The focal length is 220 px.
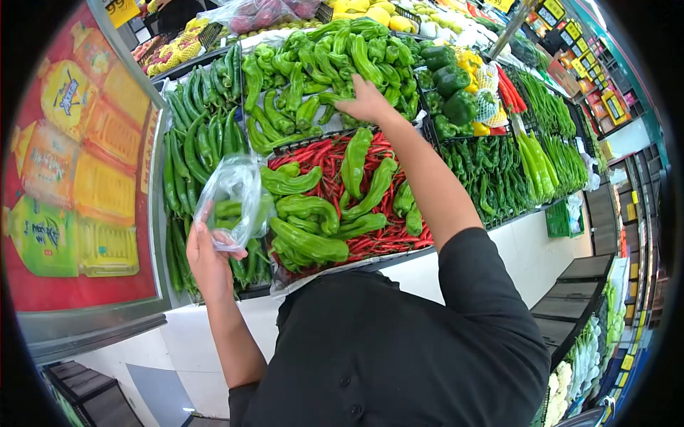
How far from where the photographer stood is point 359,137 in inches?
17.95

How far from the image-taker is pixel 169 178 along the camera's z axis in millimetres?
403

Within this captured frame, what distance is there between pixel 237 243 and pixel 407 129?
31.8 cm

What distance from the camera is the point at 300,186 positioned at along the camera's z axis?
18.46 inches

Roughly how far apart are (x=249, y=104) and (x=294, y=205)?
319 millimetres

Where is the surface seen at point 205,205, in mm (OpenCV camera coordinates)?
(-201, -22, 287)

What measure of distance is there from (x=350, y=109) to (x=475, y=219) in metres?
0.301

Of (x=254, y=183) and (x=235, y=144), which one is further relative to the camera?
(x=235, y=144)

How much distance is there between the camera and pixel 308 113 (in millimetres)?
521

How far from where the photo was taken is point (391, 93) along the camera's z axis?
1.809 ft

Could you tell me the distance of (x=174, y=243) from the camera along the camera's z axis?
440 millimetres

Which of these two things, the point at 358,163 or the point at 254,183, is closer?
the point at 254,183

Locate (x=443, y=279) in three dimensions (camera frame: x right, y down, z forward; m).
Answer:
(0.142, 0.082, 0.269)

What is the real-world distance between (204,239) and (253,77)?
0.479m

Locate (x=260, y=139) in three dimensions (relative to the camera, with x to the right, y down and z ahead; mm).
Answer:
(-214, -217, 539)

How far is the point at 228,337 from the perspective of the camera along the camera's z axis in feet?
0.916

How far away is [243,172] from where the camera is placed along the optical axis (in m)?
0.335

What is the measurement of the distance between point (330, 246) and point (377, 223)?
0.112 metres

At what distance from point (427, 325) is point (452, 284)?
0.063 metres

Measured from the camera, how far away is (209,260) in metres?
0.265
